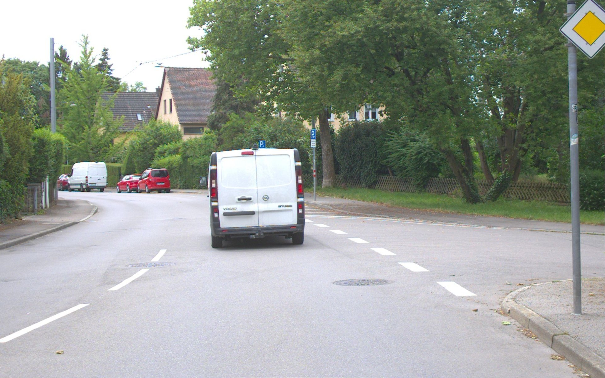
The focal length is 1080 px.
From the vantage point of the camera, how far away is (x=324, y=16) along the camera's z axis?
36.8 meters

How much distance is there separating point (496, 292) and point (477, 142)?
26800 mm

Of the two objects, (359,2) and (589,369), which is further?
(359,2)

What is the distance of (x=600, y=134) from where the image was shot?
38.7 meters

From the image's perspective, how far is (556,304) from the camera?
11502 millimetres

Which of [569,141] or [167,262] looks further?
[569,141]

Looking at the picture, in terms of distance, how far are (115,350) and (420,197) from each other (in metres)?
33.1

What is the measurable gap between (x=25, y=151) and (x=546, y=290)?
22.2m

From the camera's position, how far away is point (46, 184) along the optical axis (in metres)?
40.6

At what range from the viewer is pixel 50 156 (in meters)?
41.1

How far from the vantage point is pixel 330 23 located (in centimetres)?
3616

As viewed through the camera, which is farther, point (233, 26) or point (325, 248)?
point (233, 26)

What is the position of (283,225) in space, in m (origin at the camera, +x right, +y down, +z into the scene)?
(-0.33, 0.74, 20.25)

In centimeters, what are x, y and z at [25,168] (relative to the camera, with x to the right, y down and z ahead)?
(-834, -50, 3280)

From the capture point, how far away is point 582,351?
28.4 ft

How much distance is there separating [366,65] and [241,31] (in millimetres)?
16148

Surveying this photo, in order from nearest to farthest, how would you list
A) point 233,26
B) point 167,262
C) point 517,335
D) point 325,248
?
point 517,335
point 167,262
point 325,248
point 233,26

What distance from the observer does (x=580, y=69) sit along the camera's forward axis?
34.6m

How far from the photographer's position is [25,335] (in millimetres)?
10205

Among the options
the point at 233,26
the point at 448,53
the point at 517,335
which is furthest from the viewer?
the point at 233,26

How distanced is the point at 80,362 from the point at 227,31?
45364 mm

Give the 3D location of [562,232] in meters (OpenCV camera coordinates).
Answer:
(6.94, 1.25, 28.62)

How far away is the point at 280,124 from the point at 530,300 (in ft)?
176
